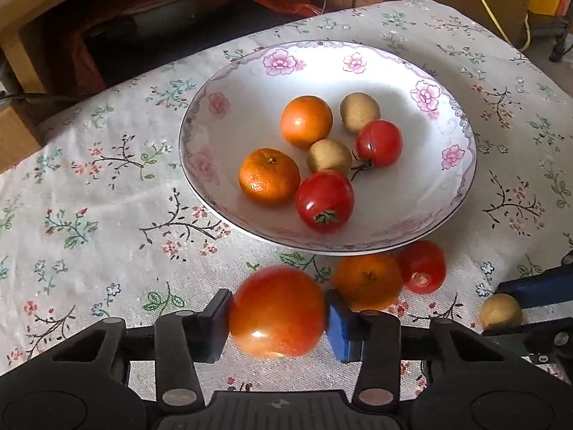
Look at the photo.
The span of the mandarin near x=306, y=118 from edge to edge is 3.3 cm.
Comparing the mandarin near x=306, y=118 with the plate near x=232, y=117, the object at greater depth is the plate.
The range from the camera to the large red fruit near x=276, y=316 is 12.7 cm.
